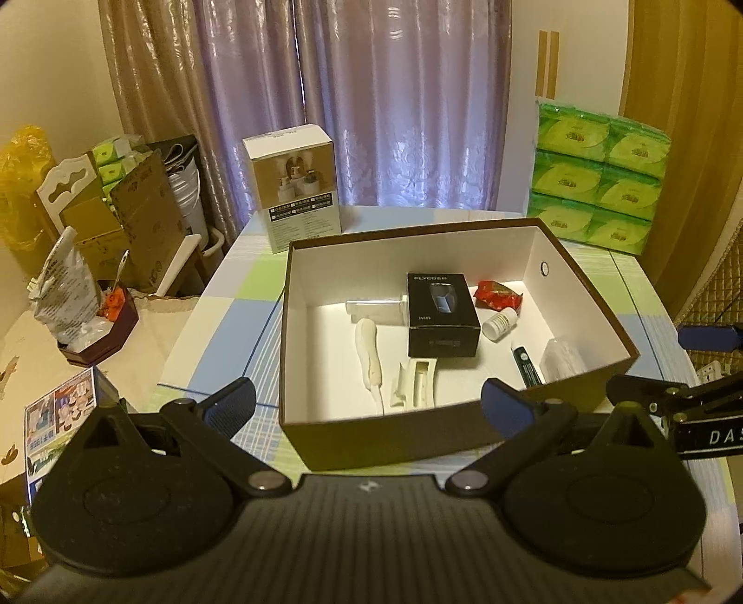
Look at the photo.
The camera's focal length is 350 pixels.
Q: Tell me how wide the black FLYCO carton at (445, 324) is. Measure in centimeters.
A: I'd put it at 7.8 centimeters.
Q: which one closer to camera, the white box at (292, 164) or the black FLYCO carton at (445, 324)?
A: The black FLYCO carton is nearer the lens.
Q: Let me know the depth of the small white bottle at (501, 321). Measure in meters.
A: Looks like 0.426 meters.
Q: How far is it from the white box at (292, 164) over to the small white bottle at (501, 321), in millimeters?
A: Around 383 millimeters.
